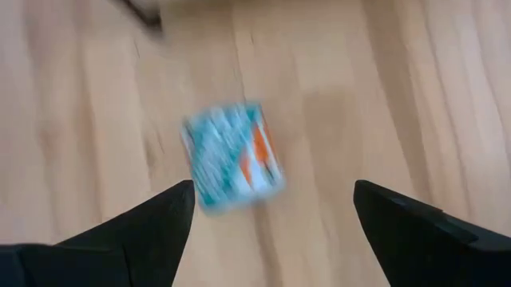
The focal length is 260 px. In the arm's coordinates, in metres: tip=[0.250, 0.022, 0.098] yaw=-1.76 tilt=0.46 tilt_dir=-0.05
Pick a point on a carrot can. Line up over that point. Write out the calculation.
Carrot can: at (235, 167)
Where the gripper would land: (277, 184)
Offset right in the image ≈ -0.024 m
Offset up in the image ≈ 0.010 m
Image right, in the arm's axes = (cos(yaw), sin(yaw)) = (cos(-1.76), sin(-1.76)) = (-0.188, -0.982)
Image up, in the arm's axes = (-sin(yaw), cos(yaw)) = (0.982, -0.188)
Move = offset right * image right + offset up * image up = -0.024 * (-0.188, -0.982) + 0.010 * (0.982, -0.188) = (0.014, 0.022) m
New position = tip + move = (0.250, 0.022) + (0.014, 0.022) = (0.264, 0.044) m
Distance to move = sqrt(0.014^2 + 0.022^2) = 0.026 m
Lined up to begin with (within 0.02 m)? 0.026 >= 0.02, so no
